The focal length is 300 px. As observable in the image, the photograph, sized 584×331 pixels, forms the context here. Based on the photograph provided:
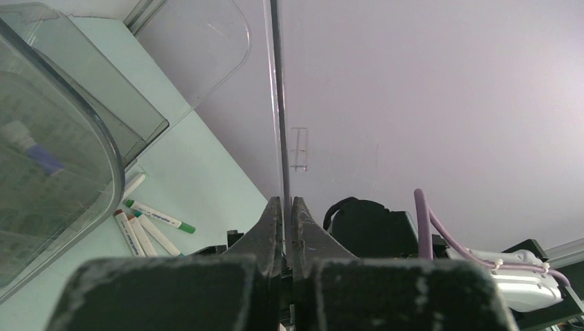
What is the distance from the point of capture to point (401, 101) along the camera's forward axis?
0.650m

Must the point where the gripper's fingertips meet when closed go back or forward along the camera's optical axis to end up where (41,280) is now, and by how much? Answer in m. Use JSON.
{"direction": "forward", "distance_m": 0.176}

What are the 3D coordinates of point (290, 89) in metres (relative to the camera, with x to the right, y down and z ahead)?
(-0.007, -0.179, 0.694)

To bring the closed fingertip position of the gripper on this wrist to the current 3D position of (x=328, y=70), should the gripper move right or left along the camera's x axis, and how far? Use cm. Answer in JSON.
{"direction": "right", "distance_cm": 7.9}

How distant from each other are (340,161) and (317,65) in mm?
234

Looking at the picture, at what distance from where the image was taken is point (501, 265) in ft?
1.072

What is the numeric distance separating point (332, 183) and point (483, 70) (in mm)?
407

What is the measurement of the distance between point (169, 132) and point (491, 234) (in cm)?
79.2

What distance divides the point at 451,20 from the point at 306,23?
28.5 centimetres

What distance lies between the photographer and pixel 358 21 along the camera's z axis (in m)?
0.606

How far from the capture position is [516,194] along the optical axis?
676mm

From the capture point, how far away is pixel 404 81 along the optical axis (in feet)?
2.074

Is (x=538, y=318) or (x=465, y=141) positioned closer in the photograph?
(x=538, y=318)

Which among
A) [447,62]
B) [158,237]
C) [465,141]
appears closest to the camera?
[158,237]

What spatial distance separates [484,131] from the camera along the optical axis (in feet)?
2.085

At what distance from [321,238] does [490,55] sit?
661 millimetres

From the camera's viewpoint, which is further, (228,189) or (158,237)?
(228,189)

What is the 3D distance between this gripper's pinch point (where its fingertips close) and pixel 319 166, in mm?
611

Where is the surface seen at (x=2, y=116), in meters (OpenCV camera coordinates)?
(-0.272, -0.046, 0.274)

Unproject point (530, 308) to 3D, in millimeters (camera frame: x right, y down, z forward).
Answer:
(282, 168, 348)

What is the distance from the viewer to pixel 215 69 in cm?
71.2

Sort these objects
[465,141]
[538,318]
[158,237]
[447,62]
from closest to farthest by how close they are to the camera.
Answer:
[538,318]
[158,237]
[447,62]
[465,141]

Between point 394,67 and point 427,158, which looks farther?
point 427,158

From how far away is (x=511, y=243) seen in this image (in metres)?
0.725

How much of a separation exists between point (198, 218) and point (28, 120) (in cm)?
31.3

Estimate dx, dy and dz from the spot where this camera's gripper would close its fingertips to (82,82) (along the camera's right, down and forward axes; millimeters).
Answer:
(-251, -118, 202)

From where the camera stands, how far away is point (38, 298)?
0.315 meters
